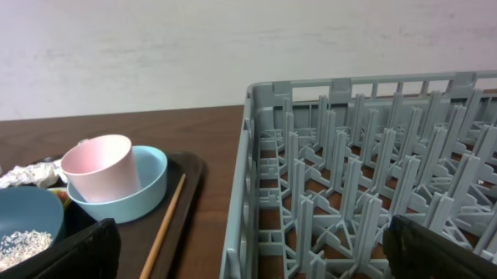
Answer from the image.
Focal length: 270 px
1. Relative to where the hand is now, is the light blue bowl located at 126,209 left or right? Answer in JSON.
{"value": "left"}
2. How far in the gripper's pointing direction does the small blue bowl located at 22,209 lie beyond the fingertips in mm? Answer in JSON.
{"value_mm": 184}
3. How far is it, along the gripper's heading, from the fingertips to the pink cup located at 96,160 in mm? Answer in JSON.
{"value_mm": 212}
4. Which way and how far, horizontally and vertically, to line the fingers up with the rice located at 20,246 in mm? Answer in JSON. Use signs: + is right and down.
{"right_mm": -258, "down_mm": 163}
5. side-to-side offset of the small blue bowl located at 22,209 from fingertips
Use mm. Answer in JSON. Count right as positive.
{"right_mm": -270}
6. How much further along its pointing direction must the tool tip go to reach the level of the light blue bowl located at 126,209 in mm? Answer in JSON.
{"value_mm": 176}
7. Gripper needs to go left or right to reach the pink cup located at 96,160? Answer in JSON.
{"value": "left"}
